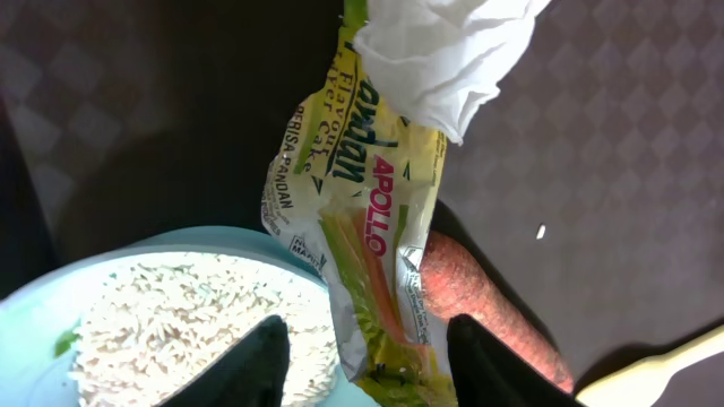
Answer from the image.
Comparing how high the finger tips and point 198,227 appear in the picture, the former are lower.
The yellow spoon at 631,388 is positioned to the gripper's right.
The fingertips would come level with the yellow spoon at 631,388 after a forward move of 2.3 inches.
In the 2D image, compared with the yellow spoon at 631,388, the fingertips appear higher.
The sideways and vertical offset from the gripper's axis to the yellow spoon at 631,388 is 5.5 inches right and 3.8 inches down.
